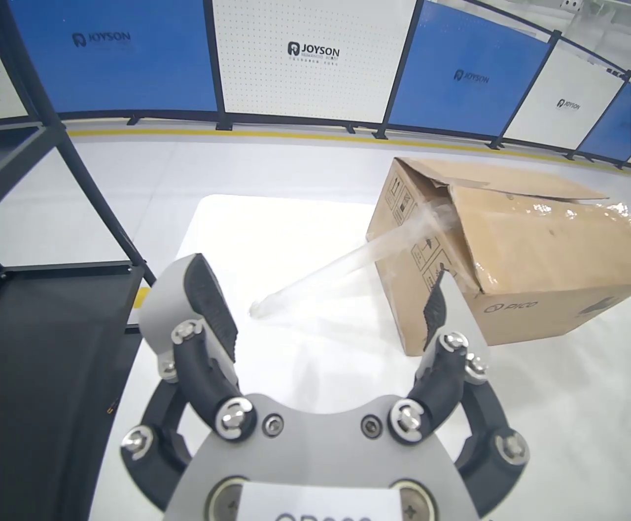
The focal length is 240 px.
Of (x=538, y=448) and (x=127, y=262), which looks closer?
(x=538, y=448)

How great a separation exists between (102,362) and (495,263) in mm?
668

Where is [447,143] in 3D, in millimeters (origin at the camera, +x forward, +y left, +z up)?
(2360, -1308, 1208)

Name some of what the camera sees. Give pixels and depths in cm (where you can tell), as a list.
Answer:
- black metal rack [51, 144]
- brown cardboard box [502, 251]: 23.0 cm

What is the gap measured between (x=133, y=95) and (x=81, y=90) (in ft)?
1.286

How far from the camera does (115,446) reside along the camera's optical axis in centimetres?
21.6

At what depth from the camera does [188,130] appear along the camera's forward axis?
197.4 cm

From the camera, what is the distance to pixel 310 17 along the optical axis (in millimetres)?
1584

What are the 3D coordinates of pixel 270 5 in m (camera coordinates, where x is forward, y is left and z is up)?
(1.511, 0.345, 1.772)

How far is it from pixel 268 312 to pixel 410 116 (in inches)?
100.67

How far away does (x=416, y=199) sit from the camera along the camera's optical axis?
0.945 ft

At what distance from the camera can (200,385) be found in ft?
0.211

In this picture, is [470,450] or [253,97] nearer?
[470,450]

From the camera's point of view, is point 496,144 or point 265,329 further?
point 496,144

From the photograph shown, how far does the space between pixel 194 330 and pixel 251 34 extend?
2.331m

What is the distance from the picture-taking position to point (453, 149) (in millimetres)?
2291

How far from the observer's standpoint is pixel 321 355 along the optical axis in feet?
1.011

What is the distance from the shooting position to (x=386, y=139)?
224.8 cm
